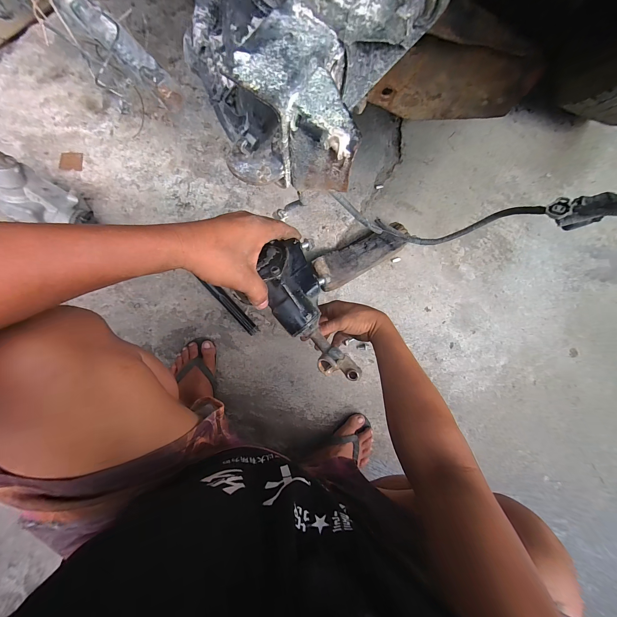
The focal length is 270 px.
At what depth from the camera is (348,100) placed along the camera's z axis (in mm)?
293

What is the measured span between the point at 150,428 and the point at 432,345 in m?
0.661

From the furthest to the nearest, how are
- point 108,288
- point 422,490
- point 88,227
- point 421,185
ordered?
point 421,185 > point 108,288 > point 422,490 > point 88,227

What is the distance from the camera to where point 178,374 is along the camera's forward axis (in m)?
0.620

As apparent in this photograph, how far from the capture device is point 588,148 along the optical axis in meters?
0.820

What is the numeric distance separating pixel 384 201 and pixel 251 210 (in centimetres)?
38.1

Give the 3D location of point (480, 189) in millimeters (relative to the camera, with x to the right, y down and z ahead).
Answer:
(518, -359, 798)

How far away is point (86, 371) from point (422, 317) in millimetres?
704

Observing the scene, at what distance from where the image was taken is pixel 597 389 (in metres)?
0.761

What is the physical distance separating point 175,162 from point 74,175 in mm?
249

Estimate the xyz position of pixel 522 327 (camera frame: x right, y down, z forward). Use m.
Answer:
(0.611, 0.056, 0.756)

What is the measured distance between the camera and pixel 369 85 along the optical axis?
10.74 inches

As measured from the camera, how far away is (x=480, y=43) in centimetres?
27.1

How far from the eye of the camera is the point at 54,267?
0.195 m

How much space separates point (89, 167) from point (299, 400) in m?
0.803

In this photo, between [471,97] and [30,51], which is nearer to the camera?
[471,97]

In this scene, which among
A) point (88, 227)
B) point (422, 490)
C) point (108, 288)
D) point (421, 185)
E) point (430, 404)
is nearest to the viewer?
point (88, 227)

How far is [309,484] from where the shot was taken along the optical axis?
0.905ft

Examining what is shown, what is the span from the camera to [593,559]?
26.60 inches

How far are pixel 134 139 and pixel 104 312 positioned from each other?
46.4cm

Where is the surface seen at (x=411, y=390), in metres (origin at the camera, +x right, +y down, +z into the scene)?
(0.144, 0.115, 0.370)

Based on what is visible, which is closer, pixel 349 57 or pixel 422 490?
pixel 349 57

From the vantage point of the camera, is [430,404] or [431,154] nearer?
[430,404]
